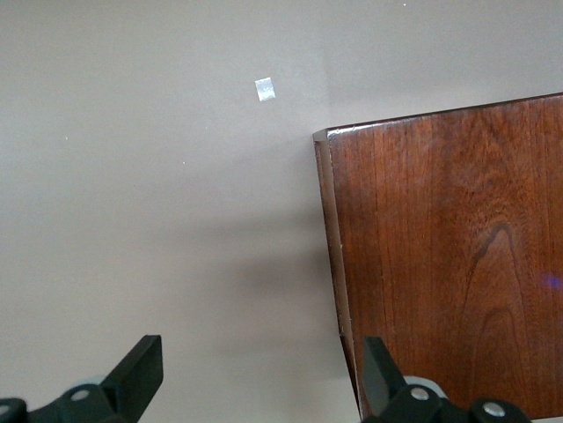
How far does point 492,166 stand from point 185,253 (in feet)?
1.446

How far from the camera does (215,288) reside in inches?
22.26

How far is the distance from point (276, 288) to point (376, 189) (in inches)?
11.79

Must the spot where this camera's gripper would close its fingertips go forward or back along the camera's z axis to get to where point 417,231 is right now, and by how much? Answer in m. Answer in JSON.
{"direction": "forward", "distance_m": 0.166}

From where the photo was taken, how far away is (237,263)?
557 millimetres

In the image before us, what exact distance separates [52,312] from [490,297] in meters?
0.654

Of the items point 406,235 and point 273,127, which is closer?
point 406,235

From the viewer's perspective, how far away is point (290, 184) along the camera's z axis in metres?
0.531

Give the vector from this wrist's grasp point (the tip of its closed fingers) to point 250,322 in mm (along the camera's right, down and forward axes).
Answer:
(-47, 118, 413)

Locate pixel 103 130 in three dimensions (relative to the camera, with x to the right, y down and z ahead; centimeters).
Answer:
(-27.6, -12.8, 51.6)

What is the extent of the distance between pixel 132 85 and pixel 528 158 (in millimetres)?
509

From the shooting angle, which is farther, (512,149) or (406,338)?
(406,338)

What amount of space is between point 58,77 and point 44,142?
101 millimetres

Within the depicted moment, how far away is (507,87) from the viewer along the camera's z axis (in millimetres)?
499

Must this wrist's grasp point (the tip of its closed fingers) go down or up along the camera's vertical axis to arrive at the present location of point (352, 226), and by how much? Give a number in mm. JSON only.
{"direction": "up", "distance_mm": 52}

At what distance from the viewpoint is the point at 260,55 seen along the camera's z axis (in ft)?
1.617

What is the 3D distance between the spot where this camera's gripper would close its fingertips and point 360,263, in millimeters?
194

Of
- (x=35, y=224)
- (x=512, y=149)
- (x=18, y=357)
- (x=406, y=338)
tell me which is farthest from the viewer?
(x=18, y=357)

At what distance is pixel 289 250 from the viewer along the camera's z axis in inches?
21.72

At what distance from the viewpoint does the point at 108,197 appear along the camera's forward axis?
53.7 centimetres

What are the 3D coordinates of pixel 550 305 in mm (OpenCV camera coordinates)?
(272, 92, 345)

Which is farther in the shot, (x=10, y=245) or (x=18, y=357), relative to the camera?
(x=18, y=357)

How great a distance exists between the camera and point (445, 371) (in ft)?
1.189

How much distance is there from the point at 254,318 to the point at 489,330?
13.79 inches

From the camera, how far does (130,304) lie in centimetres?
57.3

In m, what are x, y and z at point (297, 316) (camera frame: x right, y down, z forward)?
(0.023, 0.171, 0.575)

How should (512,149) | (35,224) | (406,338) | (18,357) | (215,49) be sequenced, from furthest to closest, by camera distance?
(18,357)
(35,224)
(215,49)
(406,338)
(512,149)
